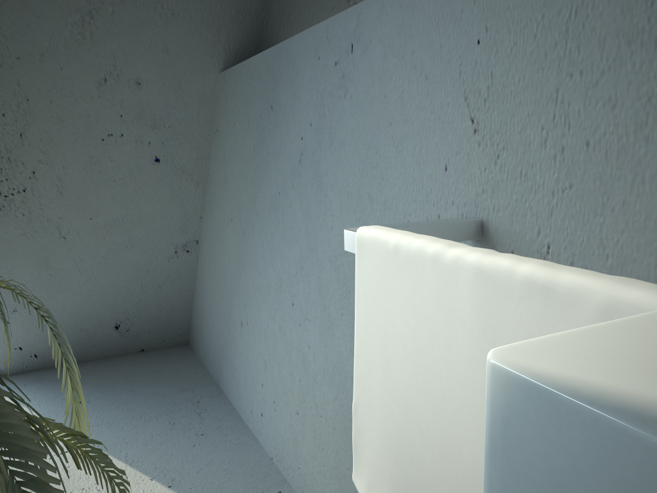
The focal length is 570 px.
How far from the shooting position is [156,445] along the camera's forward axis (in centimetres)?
191

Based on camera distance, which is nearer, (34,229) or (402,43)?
(402,43)

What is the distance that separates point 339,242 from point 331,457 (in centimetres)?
54

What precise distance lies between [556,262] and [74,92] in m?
1.60

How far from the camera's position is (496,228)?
77cm

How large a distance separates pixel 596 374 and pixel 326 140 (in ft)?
3.51

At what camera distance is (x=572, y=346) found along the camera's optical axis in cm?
21

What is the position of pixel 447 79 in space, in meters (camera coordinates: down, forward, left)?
(-0.24, 0.83, -0.17)

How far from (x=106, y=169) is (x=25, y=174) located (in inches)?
9.9

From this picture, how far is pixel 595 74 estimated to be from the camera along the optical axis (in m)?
0.61

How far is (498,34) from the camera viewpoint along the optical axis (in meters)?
0.73

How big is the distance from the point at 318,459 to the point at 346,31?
1018 mm

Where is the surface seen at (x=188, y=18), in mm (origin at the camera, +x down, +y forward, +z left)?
(-693, 1734, 427)

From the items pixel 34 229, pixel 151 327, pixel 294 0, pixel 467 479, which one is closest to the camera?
pixel 467 479

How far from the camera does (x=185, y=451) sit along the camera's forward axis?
1.87 meters

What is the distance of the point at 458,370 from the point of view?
0.54 meters

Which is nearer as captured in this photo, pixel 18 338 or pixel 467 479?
pixel 467 479

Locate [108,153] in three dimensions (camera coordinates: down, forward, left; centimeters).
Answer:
(-32, 196, 76)

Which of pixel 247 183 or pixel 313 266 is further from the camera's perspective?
pixel 247 183

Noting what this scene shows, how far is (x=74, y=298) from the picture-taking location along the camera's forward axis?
2.40m

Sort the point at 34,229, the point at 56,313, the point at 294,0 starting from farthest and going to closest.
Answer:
the point at 56,313, the point at 34,229, the point at 294,0

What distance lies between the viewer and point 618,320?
0.78 ft

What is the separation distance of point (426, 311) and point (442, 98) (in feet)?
1.31
